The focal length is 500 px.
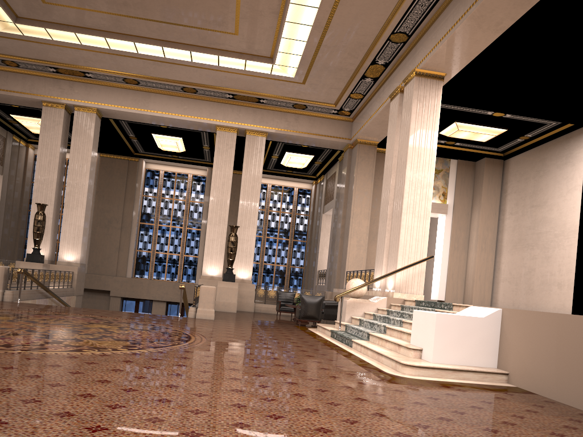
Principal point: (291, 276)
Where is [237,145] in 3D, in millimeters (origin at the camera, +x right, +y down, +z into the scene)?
(-2143, -5154, 19774)

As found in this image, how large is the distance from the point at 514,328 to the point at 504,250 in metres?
12.2

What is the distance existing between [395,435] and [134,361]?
10.2 ft

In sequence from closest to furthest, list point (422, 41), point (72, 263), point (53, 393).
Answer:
1. point (53, 393)
2. point (422, 41)
3. point (72, 263)

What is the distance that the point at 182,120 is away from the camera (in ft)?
56.8

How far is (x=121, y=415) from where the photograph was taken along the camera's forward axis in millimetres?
3323

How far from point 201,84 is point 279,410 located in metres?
14.8

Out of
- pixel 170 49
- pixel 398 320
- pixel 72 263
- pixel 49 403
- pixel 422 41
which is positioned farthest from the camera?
pixel 72 263

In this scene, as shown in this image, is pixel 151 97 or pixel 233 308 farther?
pixel 151 97

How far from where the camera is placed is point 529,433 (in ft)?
12.9

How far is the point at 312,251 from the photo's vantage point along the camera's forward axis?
948 inches

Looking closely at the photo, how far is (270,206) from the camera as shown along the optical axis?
25141 mm

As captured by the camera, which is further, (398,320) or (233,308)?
(233,308)

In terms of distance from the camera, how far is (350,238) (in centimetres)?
1739

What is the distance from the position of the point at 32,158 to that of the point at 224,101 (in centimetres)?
1156

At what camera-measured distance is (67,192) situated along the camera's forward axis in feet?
55.2

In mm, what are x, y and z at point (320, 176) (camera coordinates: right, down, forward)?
(1363, -4740, 23775)

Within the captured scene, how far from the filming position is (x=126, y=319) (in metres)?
10.1

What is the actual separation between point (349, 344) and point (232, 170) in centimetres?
1026

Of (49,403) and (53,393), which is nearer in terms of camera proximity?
(49,403)

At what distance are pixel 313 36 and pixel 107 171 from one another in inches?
561

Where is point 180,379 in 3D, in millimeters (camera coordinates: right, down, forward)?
(-1037, 967, 4673)

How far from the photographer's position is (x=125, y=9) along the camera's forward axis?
40.9 feet
